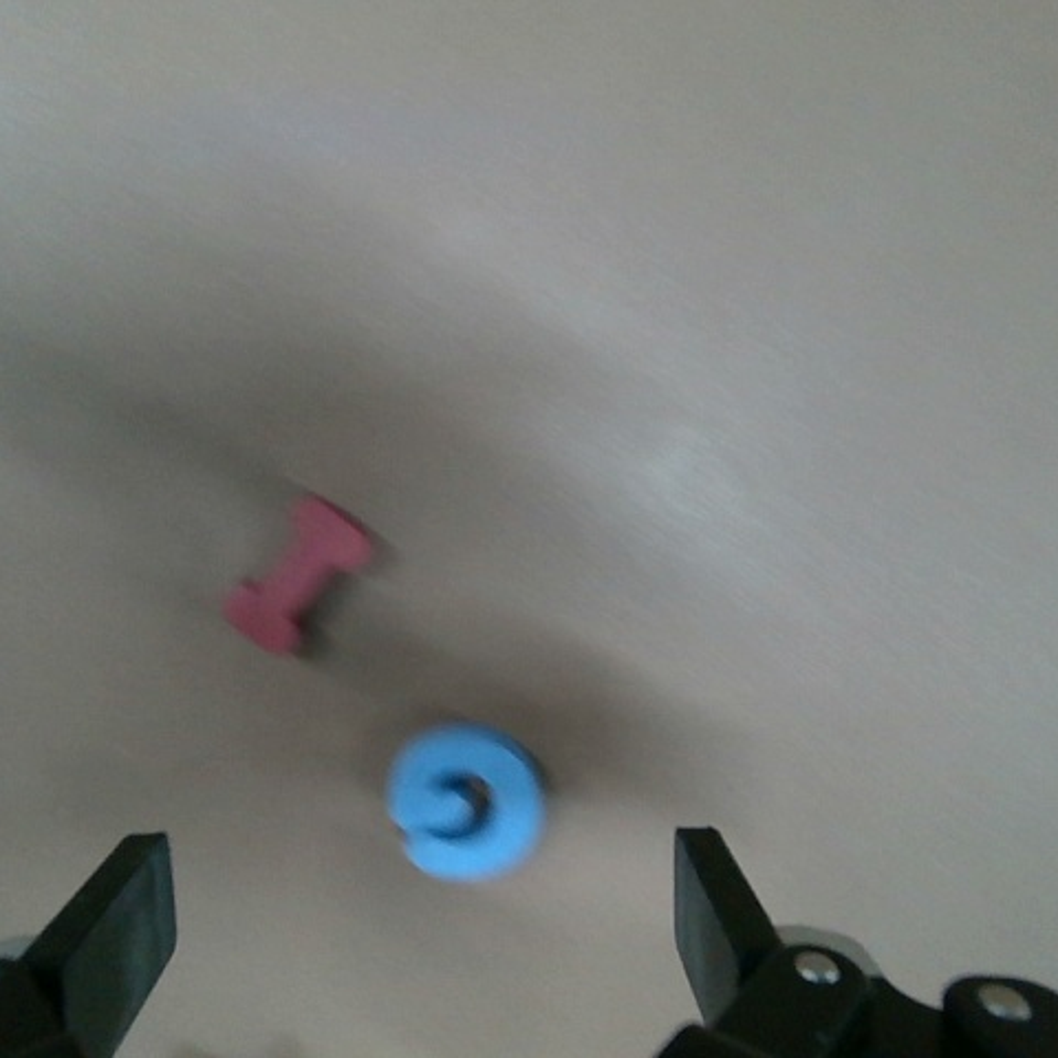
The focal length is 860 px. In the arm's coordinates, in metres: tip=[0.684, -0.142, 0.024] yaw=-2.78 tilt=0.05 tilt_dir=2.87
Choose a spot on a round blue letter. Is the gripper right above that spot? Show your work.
Round blue letter: pixel (466, 803)
Spot straight below the gripper: (425, 794)
Offset right in the image ≈ 0.009 m
Offset up in the image ≈ -0.004 m
Image right, in the arm's axes = (cos(yaw), sin(yaw)) = (cos(-2.78), sin(-2.78)) = (-0.935, -0.354)
Image up, in the arm's axes = (-sin(yaw), cos(yaw)) = (0.354, -0.935)
Move = offset right · image right + offset up · image up = 0.009 · (-0.935, -0.354) + (-0.004) · (0.354, -0.935) = (-0.010, 0.001) m
New position = tip + move = (0.684, -0.142) + (-0.010, 0.001) = (0.674, -0.141) m
Length of the move = √((-0.010)² + 0.001²) = 0.010 m
Lined up (within 0.02 m)? 0.010 < 0.02, so yes
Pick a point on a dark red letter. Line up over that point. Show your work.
Dark red letter: pixel (300, 576)
Spot straight below the gripper: (425, 794)
Offset right in the image ≈ -0.025 m
Offset up in the image ≈ 0.048 m
Image right, in the arm's axes = (cos(yaw), sin(yaw)) = (cos(-2.78), sin(-2.78)) = (-0.935, -0.354)
Image up, in the arm's axes = (-sin(yaw), cos(yaw)) = (0.354, -0.935)
Move = offset right · image right + offset up · image up = -0.025 · (-0.935, -0.354) + 0.048 · (0.354, -0.935) = (0.040, -0.036) m
New position = tip + move = (0.684, -0.142) + (0.040, -0.036) = (0.724, -0.178) m
Length of the move = √(0.040² + (-0.036)²) = 0.054 m
Lined up before moving (within 0.02 m)? 0.054 ≥ 0.02, so no
